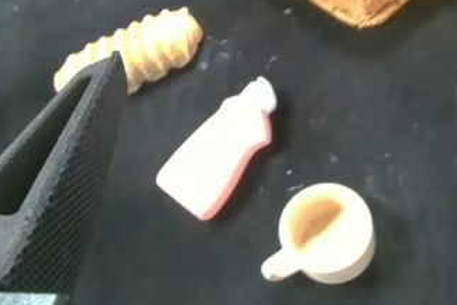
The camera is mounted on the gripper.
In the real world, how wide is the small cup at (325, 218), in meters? Roughly 0.058 m.
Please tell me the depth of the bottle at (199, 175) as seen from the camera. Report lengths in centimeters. Roughly 33.7 cm.
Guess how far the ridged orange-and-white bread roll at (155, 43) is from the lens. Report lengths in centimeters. Roughly 41.9 cm.
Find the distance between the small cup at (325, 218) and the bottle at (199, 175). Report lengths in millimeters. Roughly 95 mm.
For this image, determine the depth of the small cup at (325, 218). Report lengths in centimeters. Roughly 31.1 cm.
